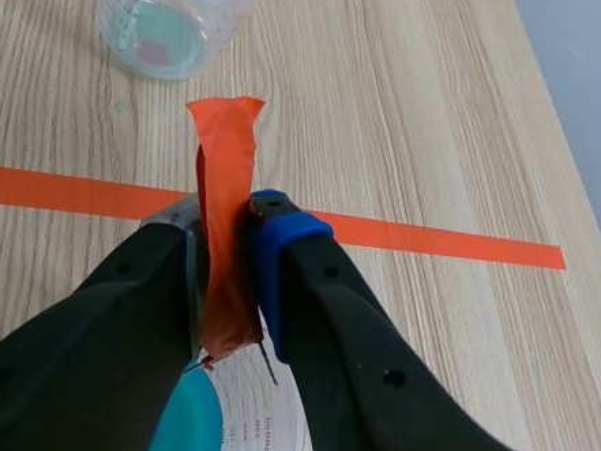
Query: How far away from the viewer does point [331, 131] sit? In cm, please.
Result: Around 37 centimetres.
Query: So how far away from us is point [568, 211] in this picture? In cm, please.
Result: Around 46 centimetres.
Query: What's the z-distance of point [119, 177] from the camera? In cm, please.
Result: Around 28 centimetres.
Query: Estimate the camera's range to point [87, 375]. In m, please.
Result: Around 0.07 metres.
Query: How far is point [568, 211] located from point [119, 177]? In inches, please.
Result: Around 15 inches.
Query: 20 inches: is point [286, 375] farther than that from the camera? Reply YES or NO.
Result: NO.
